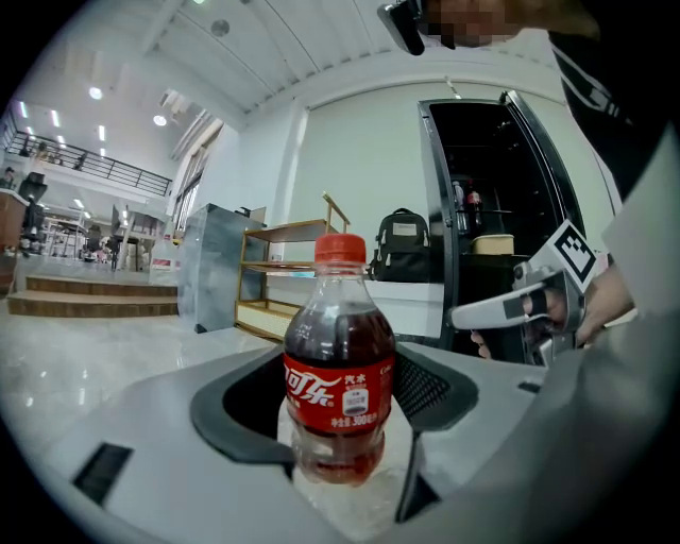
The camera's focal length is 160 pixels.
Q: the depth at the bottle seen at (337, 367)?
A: 2.3 inches
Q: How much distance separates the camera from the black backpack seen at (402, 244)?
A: 33.5 inches
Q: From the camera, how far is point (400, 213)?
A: 40.3 inches
